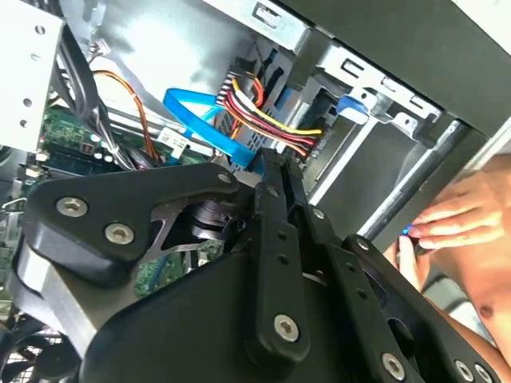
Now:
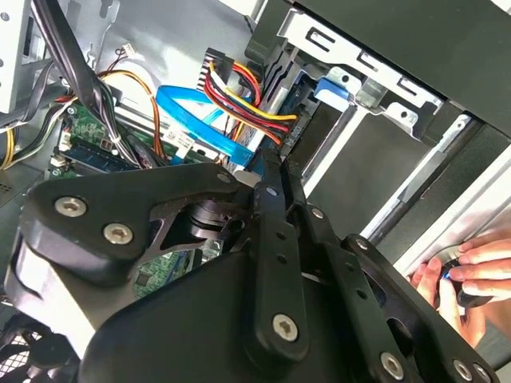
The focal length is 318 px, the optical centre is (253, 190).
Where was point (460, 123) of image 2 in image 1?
[451, 127]
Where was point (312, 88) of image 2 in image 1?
[333, 104]
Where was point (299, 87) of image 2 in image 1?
[318, 101]
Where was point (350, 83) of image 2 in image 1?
[367, 99]
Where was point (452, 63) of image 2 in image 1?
[454, 83]
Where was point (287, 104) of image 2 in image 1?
[307, 117]
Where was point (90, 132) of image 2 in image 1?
[66, 137]
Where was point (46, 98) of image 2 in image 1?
hidden
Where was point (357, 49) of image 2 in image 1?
[381, 74]
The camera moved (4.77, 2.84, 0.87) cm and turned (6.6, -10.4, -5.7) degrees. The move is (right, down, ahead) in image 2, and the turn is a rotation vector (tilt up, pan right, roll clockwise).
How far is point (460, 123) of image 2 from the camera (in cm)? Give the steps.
Match in image 1: (451, 127)
Lens distortion: small
Corrected for the turn = (451, 127) rotated by (-6.6, 10.4, 5.7) degrees = (543, 184)
Shift in x = 543 - 460 = 83 px
Pixels from centre = 543 - 253 = 290 px
Depth = (focal length * move right - pixels from centre * move ahead) / shift = (318 * 4.77 - 290 * 0.87) / 83 = (1516.86 - 252.3) / 83 = 1264.56 / 83 = 15.2 cm
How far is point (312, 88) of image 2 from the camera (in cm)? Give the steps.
Match in image 1: (333, 104)
Lens distortion: small
Corrected for the turn = (333, 104) rotated by (-6.6, 10.4, 5.7) degrees = (402, 150)
Shift in x = 402 - 312 = 90 px
Pixels from centre = 402 - 253 = 149 px
Depth = (focal length * move right - pixels from centre * move ahead) / shift = (318 * 4.77 - 149 * 0.87) / 90 = (1516.86 - 129.63) / 90 = 1387.23 / 90 = 15.4 cm
